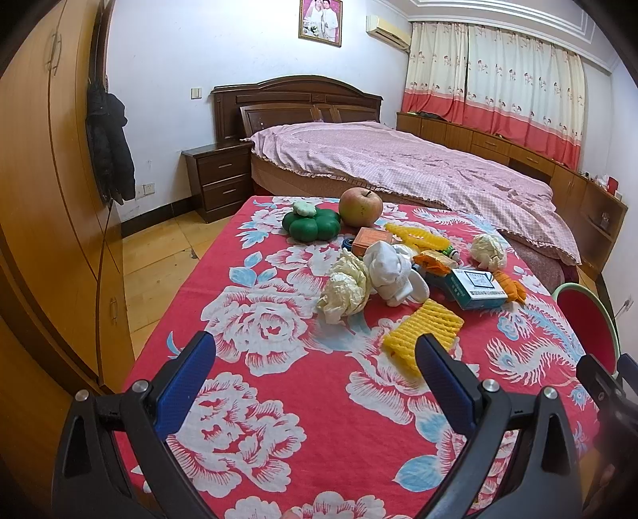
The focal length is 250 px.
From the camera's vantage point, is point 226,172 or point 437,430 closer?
point 437,430

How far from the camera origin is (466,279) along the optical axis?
25.1 centimetres

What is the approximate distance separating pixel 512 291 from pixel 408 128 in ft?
11.358

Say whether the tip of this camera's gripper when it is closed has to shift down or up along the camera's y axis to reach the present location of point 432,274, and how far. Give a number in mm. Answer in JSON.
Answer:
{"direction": "up", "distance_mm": 22}

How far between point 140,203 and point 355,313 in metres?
1.930

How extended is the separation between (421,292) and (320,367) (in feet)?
0.459

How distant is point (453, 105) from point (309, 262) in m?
3.501

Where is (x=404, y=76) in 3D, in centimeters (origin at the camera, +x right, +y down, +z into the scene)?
(129.3, -274.0, 263.3)

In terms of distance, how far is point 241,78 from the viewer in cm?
150.4

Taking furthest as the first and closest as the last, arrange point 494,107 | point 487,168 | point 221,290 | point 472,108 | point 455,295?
point 472,108 > point 494,107 > point 487,168 > point 221,290 > point 455,295

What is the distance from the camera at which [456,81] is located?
7.234 ft

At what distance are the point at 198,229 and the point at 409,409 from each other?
1705 millimetres

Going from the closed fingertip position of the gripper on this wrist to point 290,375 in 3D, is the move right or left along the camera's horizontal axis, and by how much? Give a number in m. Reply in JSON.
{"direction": "left", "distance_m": 0.022}

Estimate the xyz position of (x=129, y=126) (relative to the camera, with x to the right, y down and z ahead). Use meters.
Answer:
(-1.324, -0.981, 1.156)

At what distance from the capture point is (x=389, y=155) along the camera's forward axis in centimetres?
135.5

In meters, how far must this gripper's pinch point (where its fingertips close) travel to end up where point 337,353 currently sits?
0.105

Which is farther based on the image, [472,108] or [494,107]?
[472,108]

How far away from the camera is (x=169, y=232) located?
154.0cm

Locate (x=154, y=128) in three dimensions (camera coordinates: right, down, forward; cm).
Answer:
(-117.6, -98.7, 129.7)

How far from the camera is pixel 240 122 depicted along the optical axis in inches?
65.88

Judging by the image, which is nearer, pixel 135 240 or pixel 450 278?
pixel 450 278

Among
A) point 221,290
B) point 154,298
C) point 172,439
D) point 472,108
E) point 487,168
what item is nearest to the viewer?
point 172,439

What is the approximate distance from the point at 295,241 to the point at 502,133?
3414 millimetres

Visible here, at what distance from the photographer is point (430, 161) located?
1.312 meters

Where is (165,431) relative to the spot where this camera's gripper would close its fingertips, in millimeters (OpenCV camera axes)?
(-50, 21, -74)

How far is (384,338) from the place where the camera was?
22.2 centimetres

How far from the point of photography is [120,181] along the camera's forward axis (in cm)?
99.2
